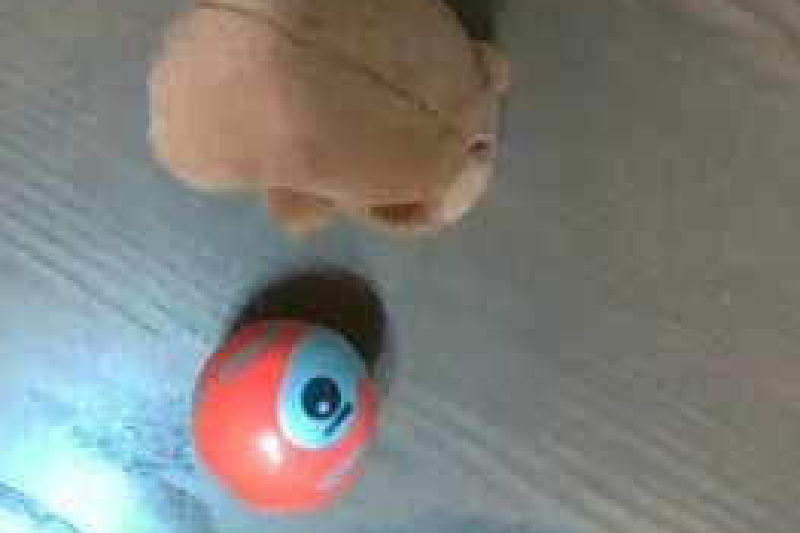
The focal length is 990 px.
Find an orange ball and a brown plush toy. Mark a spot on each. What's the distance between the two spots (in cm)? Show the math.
Orange ball: pixel (287, 394), depth: about 29.2 cm
Brown plush toy: pixel (326, 86), depth: about 26.3 cm
Offset in the image plane: about 9.0 cm
Depth offset = 29.2 - 26.3 = 2.9 cm
Total distance = sqrt(offset in the image plane^2 + depth offset^2) = sqrt(9.0^2 + 2.9^2) = 9.5 cm
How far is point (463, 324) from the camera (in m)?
0.352
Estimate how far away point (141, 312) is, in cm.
34.5
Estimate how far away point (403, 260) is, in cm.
35.1
